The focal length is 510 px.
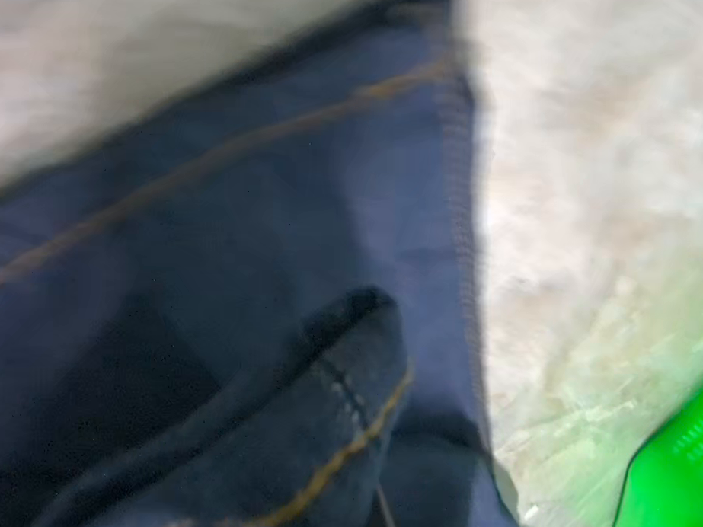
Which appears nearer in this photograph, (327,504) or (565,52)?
(327,504)

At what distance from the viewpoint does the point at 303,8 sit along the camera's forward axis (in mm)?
96

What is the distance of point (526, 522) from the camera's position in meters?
0.431

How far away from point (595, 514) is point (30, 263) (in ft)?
2.046

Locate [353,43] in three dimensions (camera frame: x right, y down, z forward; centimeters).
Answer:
(0.0, -4.2, 10.1)

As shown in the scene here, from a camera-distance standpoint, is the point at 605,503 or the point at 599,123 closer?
the point at 599,123

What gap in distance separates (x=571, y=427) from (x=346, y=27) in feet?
1.076

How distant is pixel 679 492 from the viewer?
0.475m

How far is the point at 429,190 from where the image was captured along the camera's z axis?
14.1cm

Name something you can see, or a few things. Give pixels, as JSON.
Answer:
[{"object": "hem", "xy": [327, 391]}]

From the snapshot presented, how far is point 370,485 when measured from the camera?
9.0 cm

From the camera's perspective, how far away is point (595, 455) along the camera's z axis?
0.436 metres

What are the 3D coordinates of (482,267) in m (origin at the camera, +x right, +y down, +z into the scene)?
(0.046, 0.000, 0.186)

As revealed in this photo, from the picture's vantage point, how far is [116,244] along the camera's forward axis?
102mm

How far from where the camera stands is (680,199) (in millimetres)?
248

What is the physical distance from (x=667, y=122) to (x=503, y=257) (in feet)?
0.279

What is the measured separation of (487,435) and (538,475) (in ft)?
0.448
